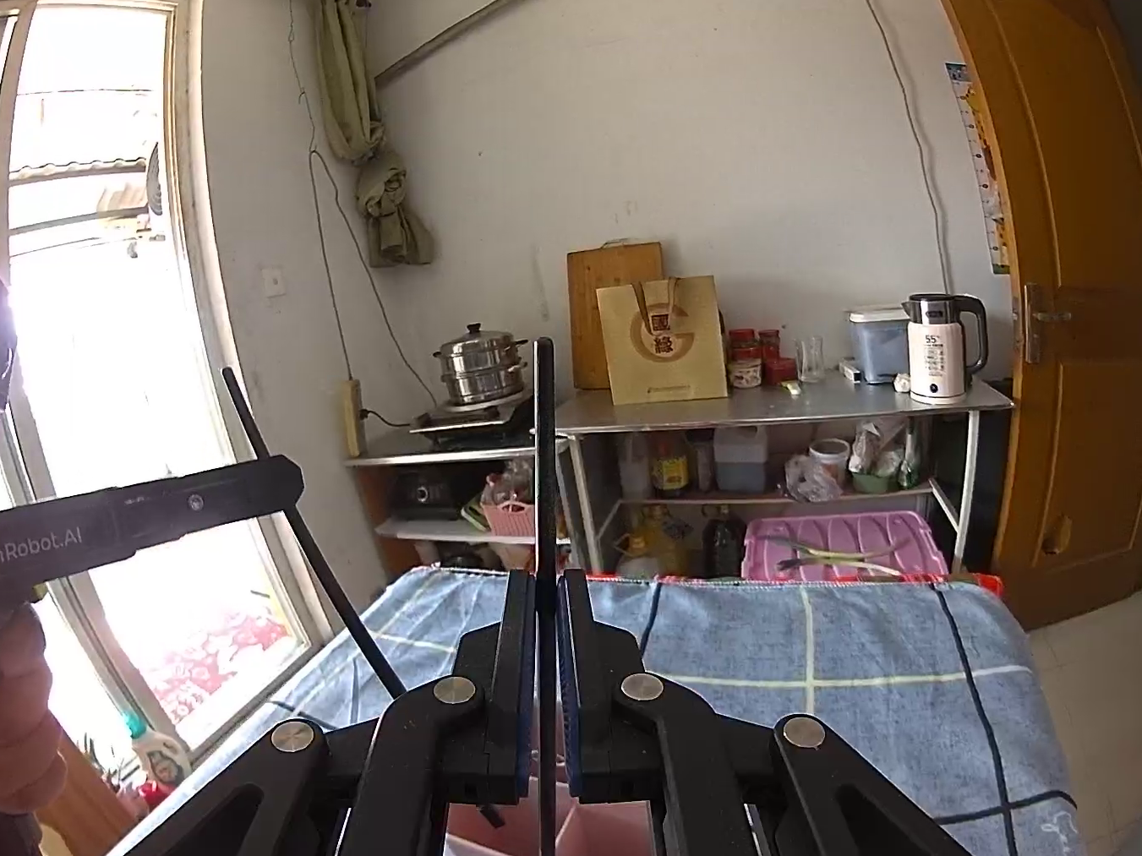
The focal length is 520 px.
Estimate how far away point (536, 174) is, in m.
1.504
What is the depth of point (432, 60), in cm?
145.1
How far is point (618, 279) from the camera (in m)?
1.491
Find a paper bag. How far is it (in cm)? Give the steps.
Location: (663, 329)
Opposite edges: (605, 348), (720, 334)
Apparent size = √((720 − 605)² + (348 − 334)²) = 116 px
Real size ≈ 30.0 cm
Distance from the camera = focal length × real size / apparent size = 520 × 30.0 / 116 = 134.5 cm
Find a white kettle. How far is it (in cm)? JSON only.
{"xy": [940, 371], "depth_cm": 86.7}
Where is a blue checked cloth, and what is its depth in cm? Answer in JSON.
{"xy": [870, 656], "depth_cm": 38.4}
